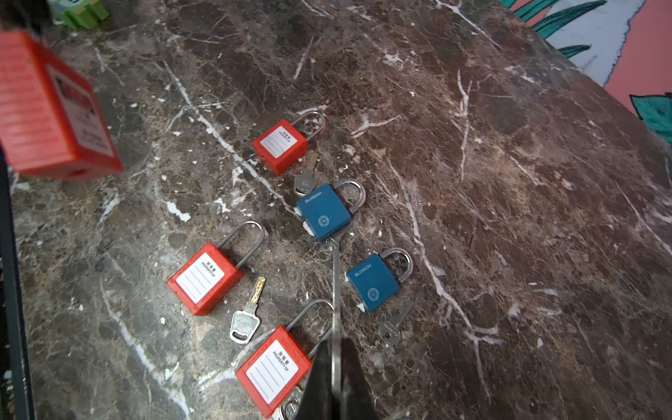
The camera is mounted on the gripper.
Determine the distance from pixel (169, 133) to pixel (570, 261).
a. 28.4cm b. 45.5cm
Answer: b
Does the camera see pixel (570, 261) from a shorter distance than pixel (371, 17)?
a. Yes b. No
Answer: a
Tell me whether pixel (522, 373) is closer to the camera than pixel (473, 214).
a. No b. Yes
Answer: b
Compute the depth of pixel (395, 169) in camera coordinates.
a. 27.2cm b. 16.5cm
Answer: a
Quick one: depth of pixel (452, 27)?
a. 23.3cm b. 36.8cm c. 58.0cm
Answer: b
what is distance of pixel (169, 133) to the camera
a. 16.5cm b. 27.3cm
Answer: b
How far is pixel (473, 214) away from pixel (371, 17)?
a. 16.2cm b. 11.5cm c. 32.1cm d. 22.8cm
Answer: c
